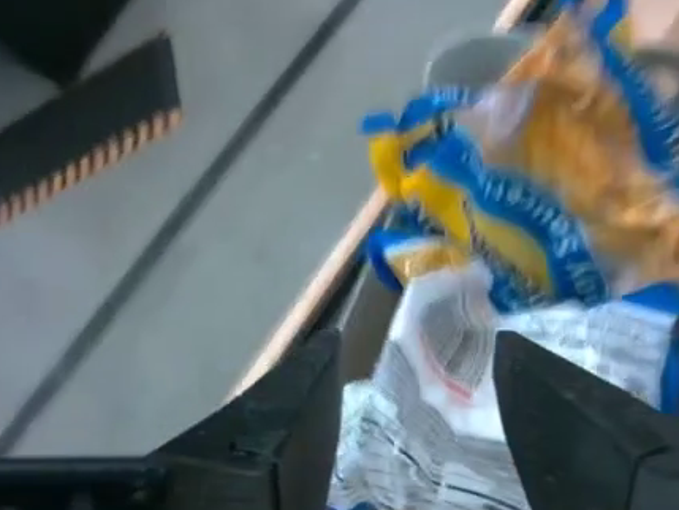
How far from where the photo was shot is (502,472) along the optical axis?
13.4 cm

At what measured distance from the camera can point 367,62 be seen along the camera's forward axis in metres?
1.604

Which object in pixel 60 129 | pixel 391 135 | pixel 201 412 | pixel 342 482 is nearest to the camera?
pixel 342 482

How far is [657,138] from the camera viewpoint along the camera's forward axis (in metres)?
0.151

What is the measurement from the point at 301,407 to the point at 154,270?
1668 mm

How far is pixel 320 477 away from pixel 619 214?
4.74 inches

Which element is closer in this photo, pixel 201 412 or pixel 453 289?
pixel 453 289

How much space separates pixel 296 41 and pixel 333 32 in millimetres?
142

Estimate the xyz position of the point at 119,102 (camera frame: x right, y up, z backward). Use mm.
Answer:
(-860, 599, -2074)

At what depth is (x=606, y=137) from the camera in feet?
0.506

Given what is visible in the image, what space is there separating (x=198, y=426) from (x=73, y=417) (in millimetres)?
1724

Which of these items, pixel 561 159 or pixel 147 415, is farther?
pixel 147 415

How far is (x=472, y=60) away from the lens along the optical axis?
226 mm

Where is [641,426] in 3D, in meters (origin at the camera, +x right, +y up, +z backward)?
(0.039, -0.022, -0.062)

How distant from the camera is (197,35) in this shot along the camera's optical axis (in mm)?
2044

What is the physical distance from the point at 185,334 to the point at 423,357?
1.418 m

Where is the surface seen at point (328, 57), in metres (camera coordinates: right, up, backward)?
(-0.034, 0.641, -1.683)

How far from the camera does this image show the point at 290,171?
155.7 cm

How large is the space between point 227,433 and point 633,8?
12.93 inches

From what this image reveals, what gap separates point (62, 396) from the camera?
1593 millimetres

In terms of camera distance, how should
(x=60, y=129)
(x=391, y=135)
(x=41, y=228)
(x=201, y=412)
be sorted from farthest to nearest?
(x=60, y=129) > (x=41, y=228) > (x=201, y=412) > (x=391, y=135)

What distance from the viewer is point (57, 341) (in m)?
1.694

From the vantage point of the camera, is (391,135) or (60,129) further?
(60,129)
